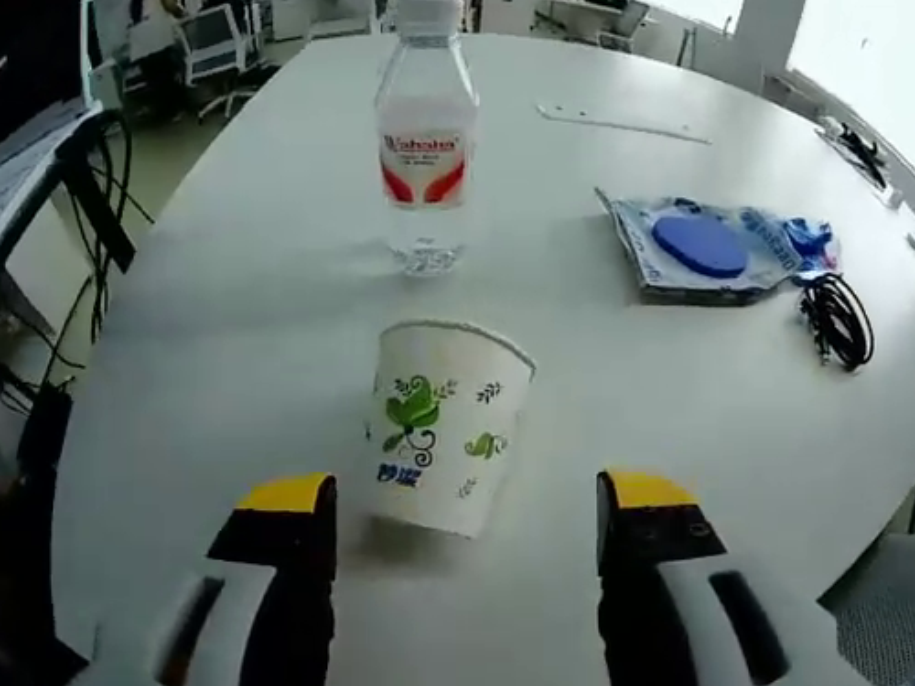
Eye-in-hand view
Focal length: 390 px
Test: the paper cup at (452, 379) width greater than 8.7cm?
no

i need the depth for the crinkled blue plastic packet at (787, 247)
28.6cm

